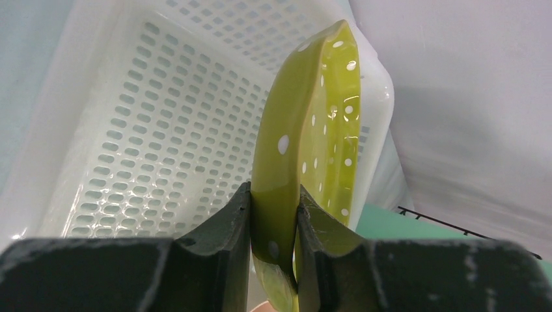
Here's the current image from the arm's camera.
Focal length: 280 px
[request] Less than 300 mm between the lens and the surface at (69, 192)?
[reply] Yes
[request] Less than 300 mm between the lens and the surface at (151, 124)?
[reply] Yes
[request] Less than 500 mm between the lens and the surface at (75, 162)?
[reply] Yes
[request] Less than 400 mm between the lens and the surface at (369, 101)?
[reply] Yes
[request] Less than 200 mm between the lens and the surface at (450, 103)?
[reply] No
